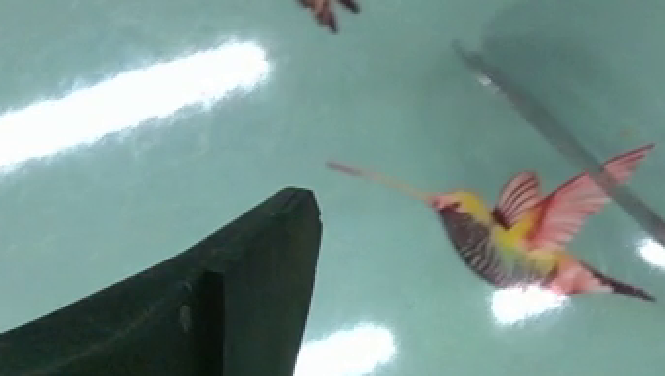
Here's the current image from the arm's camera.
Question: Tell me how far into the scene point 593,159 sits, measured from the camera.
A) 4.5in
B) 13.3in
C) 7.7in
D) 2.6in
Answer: C

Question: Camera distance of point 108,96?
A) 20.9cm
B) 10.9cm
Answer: A

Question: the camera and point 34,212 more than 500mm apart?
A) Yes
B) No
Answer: B

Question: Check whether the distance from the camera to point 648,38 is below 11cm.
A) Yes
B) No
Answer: B

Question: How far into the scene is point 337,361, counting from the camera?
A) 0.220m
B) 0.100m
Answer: A

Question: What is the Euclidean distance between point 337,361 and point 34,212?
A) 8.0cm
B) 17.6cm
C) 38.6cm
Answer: A

